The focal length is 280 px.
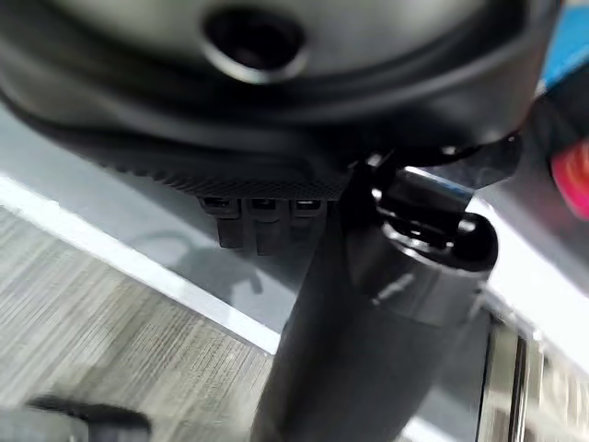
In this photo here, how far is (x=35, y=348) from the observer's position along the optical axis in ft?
1.60

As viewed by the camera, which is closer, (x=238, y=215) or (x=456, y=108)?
(x=456, y=108)

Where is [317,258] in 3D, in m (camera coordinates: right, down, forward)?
(0.003, 0.008, 0.083)

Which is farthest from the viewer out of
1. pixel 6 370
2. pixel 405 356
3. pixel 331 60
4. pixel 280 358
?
pixel 6 370

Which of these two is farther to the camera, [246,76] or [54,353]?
[54,353]

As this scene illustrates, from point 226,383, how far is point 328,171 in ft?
2.11

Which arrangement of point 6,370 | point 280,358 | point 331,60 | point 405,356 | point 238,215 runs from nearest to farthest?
point 331,60 < point 405,356 < point 280,358 < point 238,215 < point 6,370

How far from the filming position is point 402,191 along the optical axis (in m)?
0.07

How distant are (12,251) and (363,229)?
70.9cm

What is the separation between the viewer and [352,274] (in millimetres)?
70

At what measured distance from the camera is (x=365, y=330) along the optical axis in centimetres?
7.0

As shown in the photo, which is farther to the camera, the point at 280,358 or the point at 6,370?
the point at 6,370

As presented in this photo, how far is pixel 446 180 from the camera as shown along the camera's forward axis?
64 millimetres

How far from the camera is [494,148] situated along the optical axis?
63 millimetres

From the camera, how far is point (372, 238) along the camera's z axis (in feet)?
0.21

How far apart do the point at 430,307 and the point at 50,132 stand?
0.09 meters

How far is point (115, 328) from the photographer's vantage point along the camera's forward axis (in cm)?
53.8

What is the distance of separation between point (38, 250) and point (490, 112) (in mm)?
718

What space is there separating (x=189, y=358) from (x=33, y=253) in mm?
351

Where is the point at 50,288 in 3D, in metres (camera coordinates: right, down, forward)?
(-0.478, 0.105, 0.514)

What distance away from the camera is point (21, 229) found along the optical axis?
51.8 cm

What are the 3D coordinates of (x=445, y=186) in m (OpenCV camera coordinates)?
(0.032, -0.011, 0.065)

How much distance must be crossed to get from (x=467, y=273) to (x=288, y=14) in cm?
6.0
